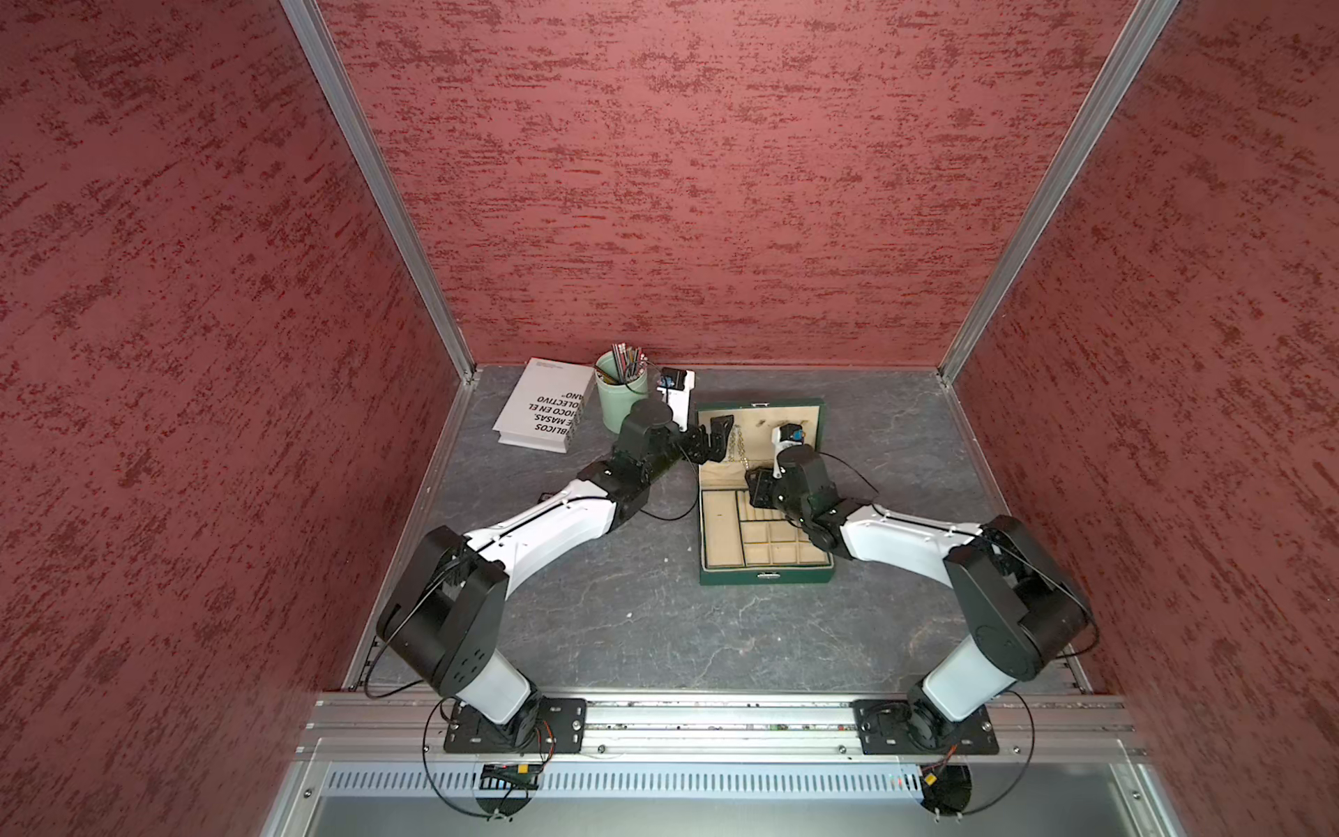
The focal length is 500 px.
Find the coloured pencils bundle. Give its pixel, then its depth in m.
(629, 363), 1.043 m
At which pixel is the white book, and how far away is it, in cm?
(543, 409), 109.3 cm
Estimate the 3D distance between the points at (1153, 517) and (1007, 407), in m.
0.375
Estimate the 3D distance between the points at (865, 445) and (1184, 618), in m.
0.548
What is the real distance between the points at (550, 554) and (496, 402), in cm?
70.7
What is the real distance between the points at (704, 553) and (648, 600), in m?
0.128
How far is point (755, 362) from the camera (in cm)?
126.4
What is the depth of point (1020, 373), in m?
1.018
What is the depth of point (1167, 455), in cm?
70.8
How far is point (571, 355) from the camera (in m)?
1.224
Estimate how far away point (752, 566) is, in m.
0.862
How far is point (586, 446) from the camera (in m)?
1.094
